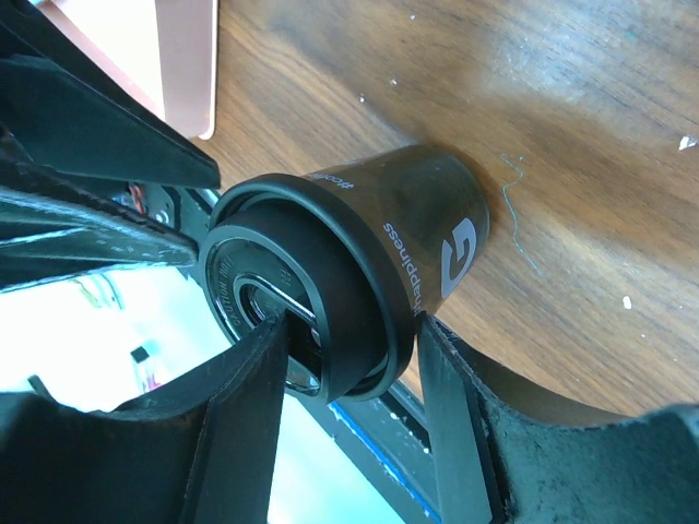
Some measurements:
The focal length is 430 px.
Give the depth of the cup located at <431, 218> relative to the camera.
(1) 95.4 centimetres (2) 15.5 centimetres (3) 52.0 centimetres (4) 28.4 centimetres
(2)
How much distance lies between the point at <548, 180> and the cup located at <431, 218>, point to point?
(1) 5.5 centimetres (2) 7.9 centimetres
(1)
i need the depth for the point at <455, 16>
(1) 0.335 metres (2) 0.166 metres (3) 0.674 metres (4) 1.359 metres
(2)
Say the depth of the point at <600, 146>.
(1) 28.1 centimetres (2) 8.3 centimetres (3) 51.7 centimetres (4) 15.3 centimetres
(4)
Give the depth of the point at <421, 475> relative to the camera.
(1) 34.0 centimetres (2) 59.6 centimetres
(1)
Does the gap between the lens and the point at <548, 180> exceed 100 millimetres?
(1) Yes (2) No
(1)
